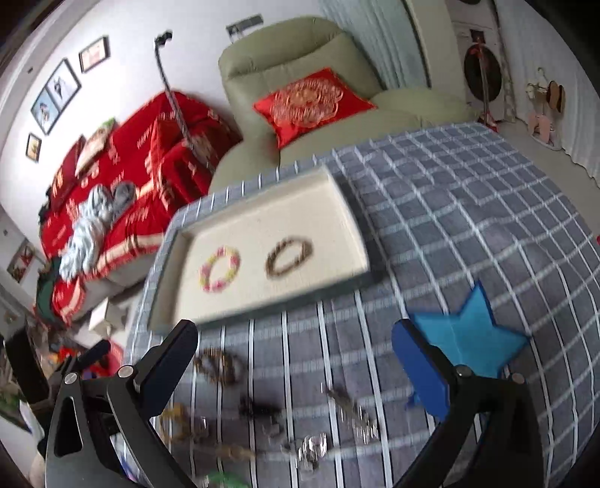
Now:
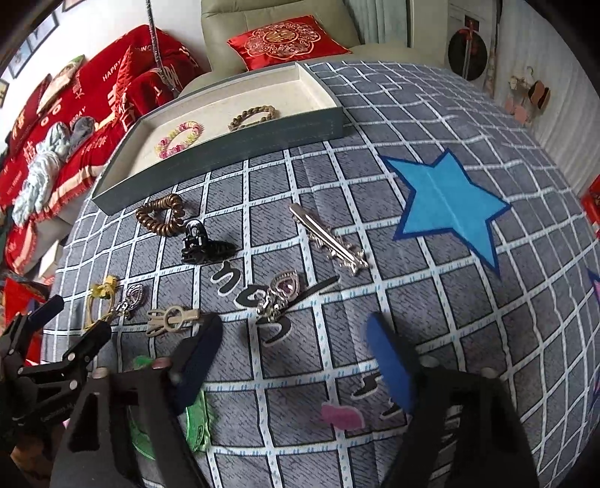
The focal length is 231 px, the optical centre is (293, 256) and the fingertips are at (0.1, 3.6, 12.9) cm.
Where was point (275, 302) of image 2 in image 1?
[309, 454]
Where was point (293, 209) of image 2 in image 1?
[325, 388]
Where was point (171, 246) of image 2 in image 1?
[228, 395]
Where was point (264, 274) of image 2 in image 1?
[302, 432]
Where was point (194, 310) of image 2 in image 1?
[251, 451]
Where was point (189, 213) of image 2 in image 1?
[239, 367]
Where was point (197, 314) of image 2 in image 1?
[253, 454]
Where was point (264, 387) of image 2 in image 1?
out of view
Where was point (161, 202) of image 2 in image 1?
[213, 353]
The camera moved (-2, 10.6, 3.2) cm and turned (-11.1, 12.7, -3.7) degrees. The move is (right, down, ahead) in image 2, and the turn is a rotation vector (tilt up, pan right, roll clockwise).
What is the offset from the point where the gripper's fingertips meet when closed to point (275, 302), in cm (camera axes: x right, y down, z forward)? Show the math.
Same point in image 1: (309, 454)
Lens distortion: too large to triangulate
Estimated depth ≈ 13.5 cm
Right of the camera = (x - centre x) · depth / focal length = (275 - 293) · 13.5 / 231 = -1.1 cm
Down from the camera = (y - centre y) · depth / focal length = (302 - 256) · 13.5 / 231 = 2.7 cm
From the fingertips = (right, down, depth) - fingertips = (-1.1, 2.7, 13.5) - (0.1, 3.6, 12.9) = (-1.2, -0.9, 0.6) cm
Would closing now pinch that exact spot? maybe
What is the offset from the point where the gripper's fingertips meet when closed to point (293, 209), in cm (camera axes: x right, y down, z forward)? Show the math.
Same point in image 1: (325, 388)
Lens distortion: too large to triangulate
Estimated depth ≈ 15.5 cm
Right of the camera = (x - centre x) · depth / focal length = (293 - 293) · 15.5 / 231 = 0.0 cm
Down from the camera = (y - centre y) · depth / focal length = (209 - 256) · 15.5 / 231 = -3.2 cm
From the fingertips = (right, down, depth) - fingertips = (0.0, -3.2, 15.5) - (0.1, 3.6, 12.9) = (-0.1, -6.8, 2.6) cm
Would closing now pinch that exact spot? no
